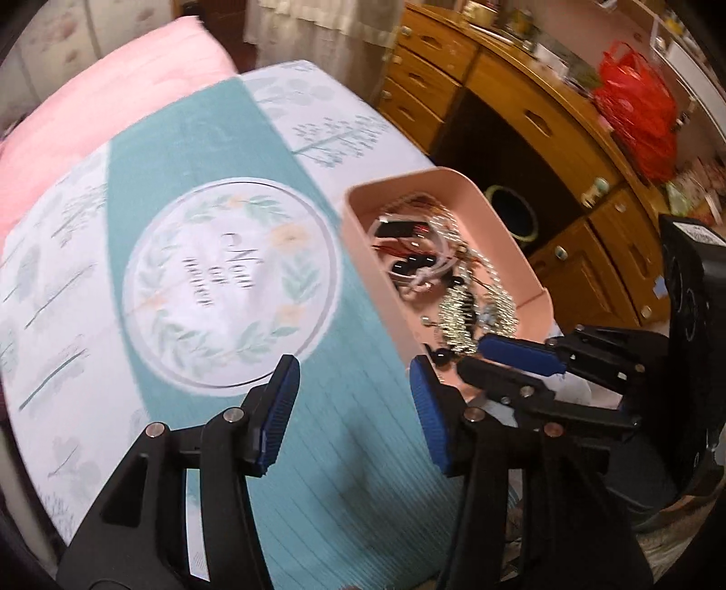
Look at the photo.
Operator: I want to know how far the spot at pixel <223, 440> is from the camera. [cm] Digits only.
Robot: 6.2
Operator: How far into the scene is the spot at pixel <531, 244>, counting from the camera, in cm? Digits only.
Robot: 92.4
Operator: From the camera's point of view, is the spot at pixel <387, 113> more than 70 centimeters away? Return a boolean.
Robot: true
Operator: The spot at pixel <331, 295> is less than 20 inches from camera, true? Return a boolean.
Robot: true
